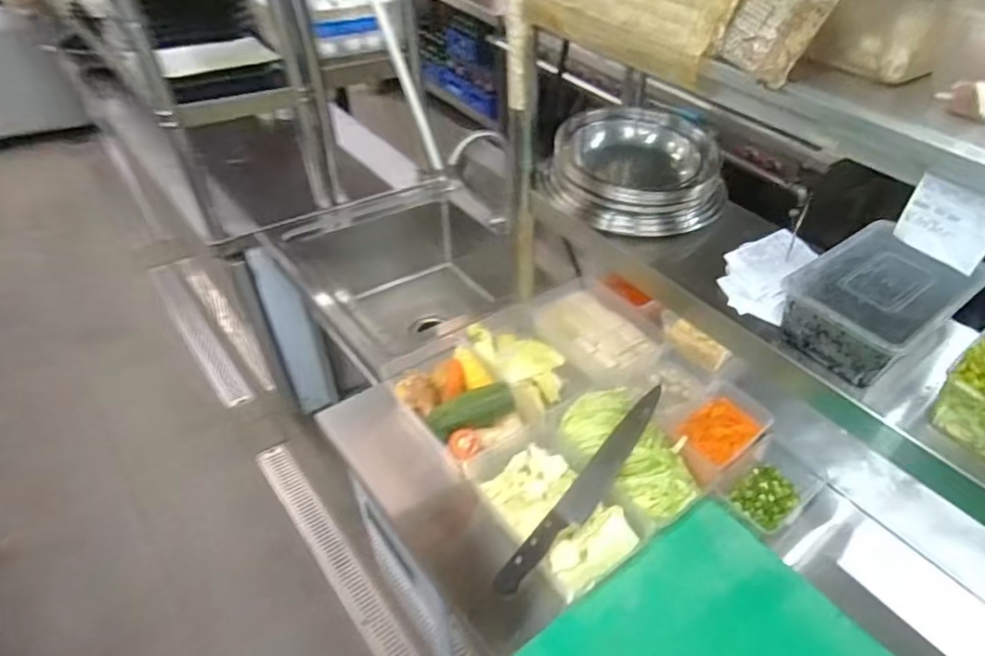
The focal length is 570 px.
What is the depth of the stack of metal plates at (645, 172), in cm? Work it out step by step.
Endpoints: (543, 172), (722, 172)
Physical span ≈ 28.2 cm
Span in pixels = 722 - 543 = 179 px
Distance = focal length * physical span / span in pixels = 570 * 28.2 / 179 = 89.8 cm
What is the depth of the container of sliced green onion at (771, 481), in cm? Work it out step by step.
Endpoints: (796, 456), (740, 519)
Physical span ≈ 13.5 cm
Span in pixels = sqrt((796 - 740)^2 + (519 - 456)^2) = 84 px
Distance = focal length * physical span / span in pixels = 570 * 13.5 / 84 = 91.6 cm
